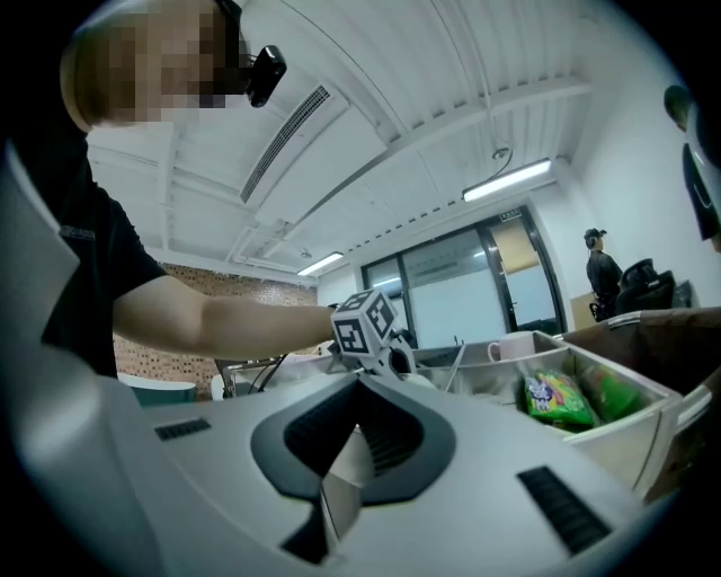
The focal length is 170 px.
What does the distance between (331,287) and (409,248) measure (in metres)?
1.94

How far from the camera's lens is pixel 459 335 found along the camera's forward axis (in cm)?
256.8

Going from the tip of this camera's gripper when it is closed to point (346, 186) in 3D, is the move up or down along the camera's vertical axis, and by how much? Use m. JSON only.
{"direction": "up", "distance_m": 1.223}

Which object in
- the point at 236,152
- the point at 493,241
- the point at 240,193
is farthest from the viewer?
the point at 493,241

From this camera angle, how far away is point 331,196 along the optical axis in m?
1.93

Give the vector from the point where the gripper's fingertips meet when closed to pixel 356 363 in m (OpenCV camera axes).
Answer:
(0.000, 0.071, 0.156)

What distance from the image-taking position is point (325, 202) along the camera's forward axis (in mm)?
1996

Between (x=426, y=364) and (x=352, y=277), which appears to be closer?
(x=426, y=364)

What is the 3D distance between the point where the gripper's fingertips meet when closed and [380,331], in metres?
0.12

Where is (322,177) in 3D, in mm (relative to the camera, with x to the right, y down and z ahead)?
(-383, -1094, 1505)

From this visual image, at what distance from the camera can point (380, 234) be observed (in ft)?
10.34

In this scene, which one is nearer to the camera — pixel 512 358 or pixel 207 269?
pixel 512 358

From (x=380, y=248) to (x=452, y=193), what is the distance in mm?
1607

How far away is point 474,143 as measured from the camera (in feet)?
4.61

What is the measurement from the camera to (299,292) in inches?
156.85

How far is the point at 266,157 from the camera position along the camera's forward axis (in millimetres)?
1197

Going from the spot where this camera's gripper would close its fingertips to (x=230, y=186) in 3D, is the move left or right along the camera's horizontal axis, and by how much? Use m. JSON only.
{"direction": "left", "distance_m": 1.583}

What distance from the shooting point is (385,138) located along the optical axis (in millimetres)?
1424

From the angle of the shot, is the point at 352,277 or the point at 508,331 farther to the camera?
the point at 352,277

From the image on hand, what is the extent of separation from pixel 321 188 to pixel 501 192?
106.29 inches

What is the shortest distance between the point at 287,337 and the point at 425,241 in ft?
10.90

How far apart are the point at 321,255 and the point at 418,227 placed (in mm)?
1999

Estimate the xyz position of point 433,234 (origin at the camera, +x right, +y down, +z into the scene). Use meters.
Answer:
(1.342, -0.973, 2.958)

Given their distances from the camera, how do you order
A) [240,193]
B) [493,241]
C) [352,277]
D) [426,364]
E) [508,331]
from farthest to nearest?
[352,277] > [493,241] > [508,331] > [240,193] > [426,364]

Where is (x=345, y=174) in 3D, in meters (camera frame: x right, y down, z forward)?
(-0.157, -1.121, 1.502)

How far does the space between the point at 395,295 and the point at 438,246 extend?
4.108ft

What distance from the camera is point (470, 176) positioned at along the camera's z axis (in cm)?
189.6
